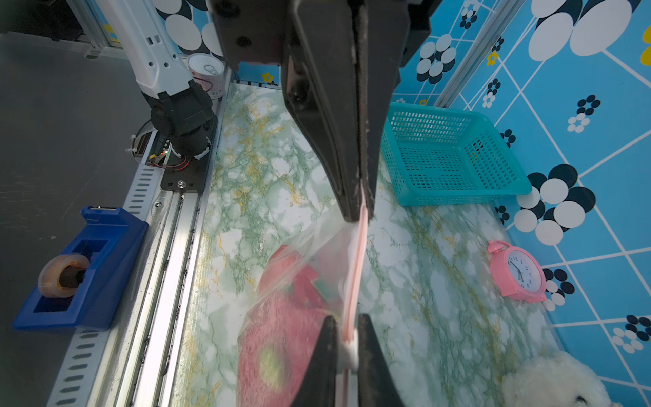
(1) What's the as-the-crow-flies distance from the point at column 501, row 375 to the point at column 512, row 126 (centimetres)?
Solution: 54 centimeters
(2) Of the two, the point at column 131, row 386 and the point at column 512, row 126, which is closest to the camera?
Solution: the point at column 131, row 386
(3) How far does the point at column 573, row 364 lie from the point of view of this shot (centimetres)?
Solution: 37 centimeters
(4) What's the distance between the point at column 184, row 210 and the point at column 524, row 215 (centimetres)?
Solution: 76 centimeters
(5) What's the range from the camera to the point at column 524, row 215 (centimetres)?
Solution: 57 centimeters
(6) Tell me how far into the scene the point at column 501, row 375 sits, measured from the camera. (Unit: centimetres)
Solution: 43 centimeters
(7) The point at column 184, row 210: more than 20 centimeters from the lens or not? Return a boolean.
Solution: true
